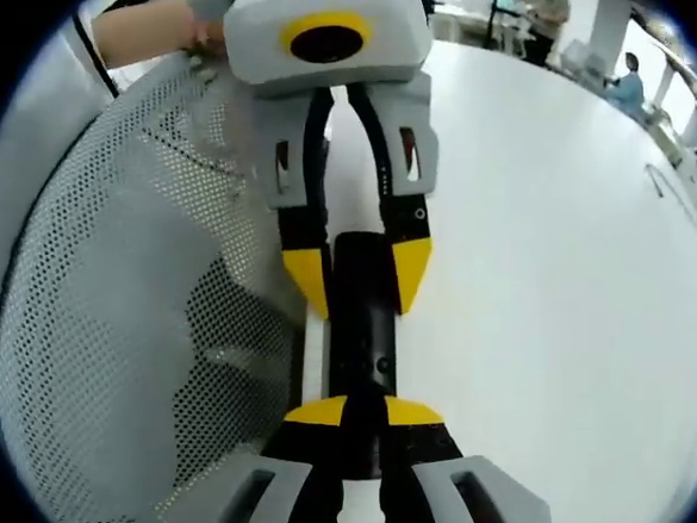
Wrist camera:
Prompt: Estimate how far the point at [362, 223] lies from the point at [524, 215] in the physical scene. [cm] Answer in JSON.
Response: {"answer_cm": 14.1}

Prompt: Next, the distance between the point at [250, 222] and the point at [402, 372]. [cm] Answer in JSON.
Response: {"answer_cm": 15.6}

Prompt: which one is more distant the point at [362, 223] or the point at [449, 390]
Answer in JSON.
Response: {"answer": "point at [362, 223]"}

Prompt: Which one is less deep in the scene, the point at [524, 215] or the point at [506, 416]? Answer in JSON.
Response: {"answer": "point at [506, 416]"}

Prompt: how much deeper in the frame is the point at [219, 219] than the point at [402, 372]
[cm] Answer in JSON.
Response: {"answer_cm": 4.3}

